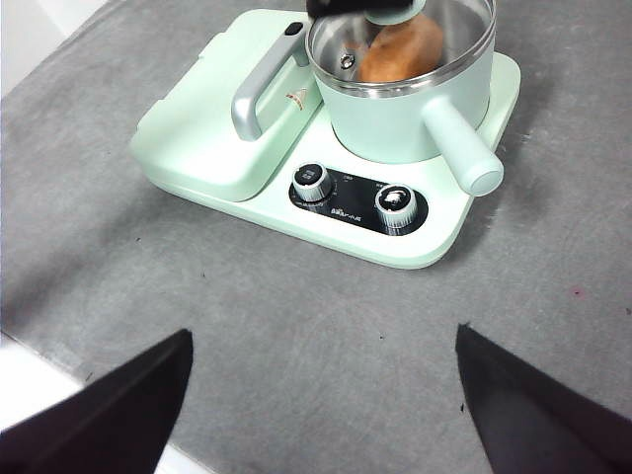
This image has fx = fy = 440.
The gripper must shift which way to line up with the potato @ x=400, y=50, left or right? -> right
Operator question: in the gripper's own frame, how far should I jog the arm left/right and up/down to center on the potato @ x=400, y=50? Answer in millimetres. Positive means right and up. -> 63, 81
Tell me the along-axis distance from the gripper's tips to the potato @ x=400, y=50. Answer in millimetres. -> 296
